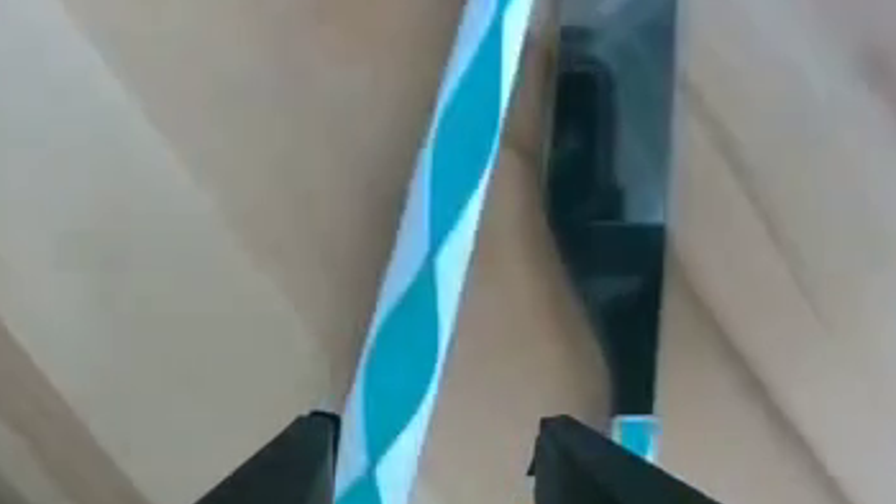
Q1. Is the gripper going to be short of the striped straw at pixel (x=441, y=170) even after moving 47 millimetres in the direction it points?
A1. no

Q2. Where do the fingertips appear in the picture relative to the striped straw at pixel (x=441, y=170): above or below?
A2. below

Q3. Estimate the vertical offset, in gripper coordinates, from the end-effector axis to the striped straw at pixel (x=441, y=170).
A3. up by 32 millimetres

